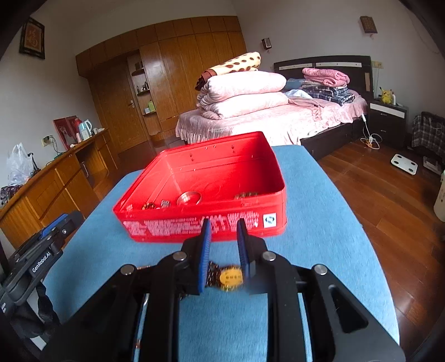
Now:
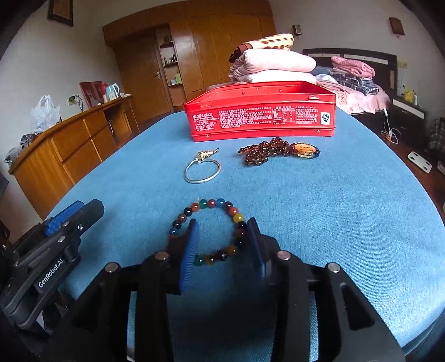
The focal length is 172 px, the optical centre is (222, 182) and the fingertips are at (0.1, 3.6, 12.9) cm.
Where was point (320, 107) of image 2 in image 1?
[261, 210]
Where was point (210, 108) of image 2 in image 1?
[136, 217]
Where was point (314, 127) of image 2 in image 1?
[256, 231]
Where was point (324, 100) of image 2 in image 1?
[266, 202]
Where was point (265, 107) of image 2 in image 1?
[190, 218]
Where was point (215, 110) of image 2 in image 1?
[141, 219]
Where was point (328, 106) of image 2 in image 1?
[272, 207]
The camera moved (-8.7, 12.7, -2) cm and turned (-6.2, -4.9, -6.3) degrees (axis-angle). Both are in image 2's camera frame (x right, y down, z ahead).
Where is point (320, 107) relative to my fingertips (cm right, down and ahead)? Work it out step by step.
Match in image 1: (261, 210)
Lens distortion: too large to triangulate
Estimated depth ≈ 20.5 cm
Right of the camera ≈ 14.4 cm
Down from the camera ≈ -11.1 cm
Offset = (right, down, depth) - fingertips = (14.4, -11.1, 20.5) - (0.1, 3.6, 12.9) = (14.3, -14.7, 7.6) cm
Between the fingers? no
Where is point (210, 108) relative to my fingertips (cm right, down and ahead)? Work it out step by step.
Match in image 1: (136, 217)
Lens distortion: too large to triangulate
Estimated depth ≈ 24.6 cm
Right of the camera ≈ -1.9 cm
Down from the camera ≈ -11.4 cm
Offset = (right, down, depth) - fingertips = (-1.9, -11.4, 24.6) - (0.1, 3.6, 12.9) = (-2.0, -15.0, 11.7) cm
Between the fingers? no
